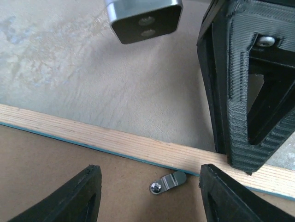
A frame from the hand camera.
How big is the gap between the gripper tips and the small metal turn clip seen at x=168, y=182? The small metal turn clip seen at x=168, y=182 is 0.02 meters away.
